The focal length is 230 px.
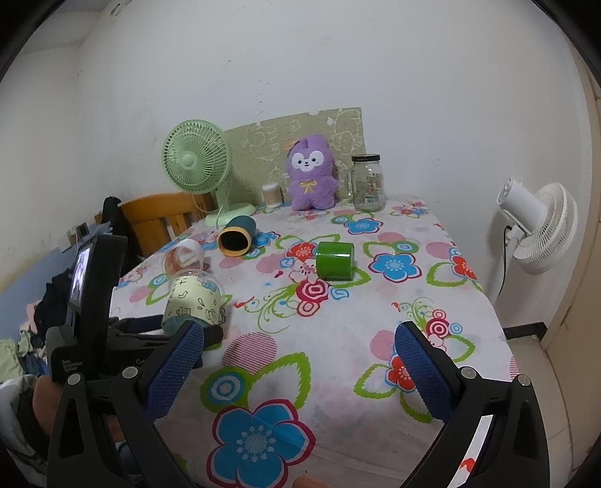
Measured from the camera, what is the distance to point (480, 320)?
0.20 m

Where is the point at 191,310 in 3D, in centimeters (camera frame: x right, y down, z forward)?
(-11.0, 5.4, 21.6)

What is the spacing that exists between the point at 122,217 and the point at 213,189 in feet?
2.23

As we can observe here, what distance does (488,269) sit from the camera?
25.89 inches

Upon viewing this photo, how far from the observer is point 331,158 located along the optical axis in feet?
1.97

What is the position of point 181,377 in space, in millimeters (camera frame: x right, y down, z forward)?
(-50, 52, 81)

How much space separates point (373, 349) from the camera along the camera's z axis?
0.21 metres

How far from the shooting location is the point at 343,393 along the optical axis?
17.0 cm

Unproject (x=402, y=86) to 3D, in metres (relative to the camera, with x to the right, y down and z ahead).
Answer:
(0.302, -0.494, 0.484)

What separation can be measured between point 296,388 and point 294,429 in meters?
0.04

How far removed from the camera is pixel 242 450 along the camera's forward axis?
130 millimetres

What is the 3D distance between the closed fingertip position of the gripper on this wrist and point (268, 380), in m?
0.11

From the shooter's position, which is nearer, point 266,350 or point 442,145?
point 266,350

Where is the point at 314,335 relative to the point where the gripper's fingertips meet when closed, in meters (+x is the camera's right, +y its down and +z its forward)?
(0.016, 0.047, 0.107)

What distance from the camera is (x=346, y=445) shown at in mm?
126

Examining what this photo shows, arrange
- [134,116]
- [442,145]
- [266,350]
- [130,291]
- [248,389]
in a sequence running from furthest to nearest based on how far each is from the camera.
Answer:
[134,116] > [442,145] > [130,291] > [266,350] > [248,389]

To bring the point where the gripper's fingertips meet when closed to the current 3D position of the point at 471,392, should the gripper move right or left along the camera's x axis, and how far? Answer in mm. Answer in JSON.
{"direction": "right", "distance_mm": 56}

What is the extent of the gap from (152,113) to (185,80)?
8.52 inches

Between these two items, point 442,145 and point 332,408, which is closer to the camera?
point 332,408

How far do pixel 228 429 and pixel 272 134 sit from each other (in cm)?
73.6

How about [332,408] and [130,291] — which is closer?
[332,408]

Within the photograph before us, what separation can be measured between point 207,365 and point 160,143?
91.3cm

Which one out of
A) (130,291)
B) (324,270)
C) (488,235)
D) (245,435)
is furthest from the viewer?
(488,235)

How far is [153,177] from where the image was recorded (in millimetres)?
828

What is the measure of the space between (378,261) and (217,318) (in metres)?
0.25

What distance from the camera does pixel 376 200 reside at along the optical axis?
21.05 inches

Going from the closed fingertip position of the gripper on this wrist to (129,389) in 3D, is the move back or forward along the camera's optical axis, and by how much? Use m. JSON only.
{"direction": "back", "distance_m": 0.077}
